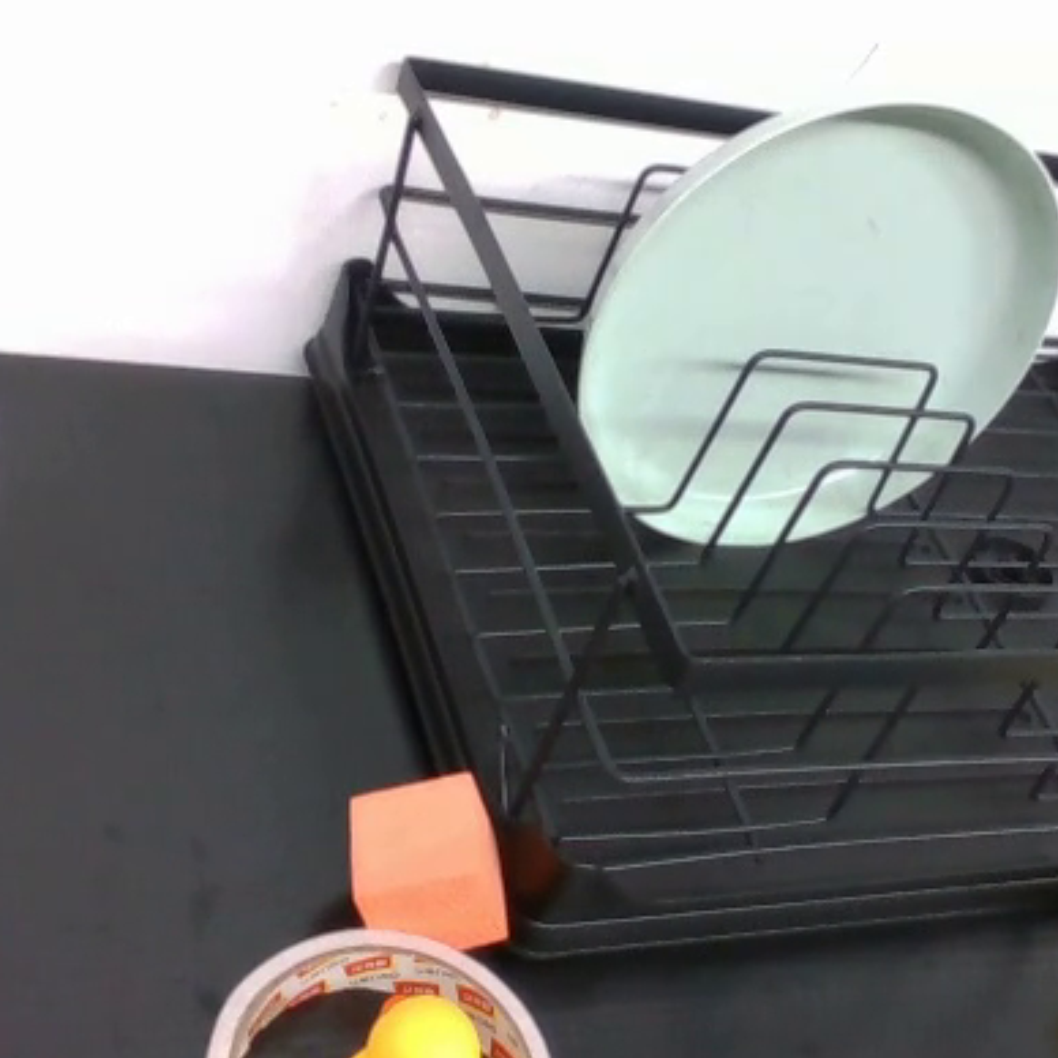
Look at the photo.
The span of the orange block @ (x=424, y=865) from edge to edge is 43 mm.
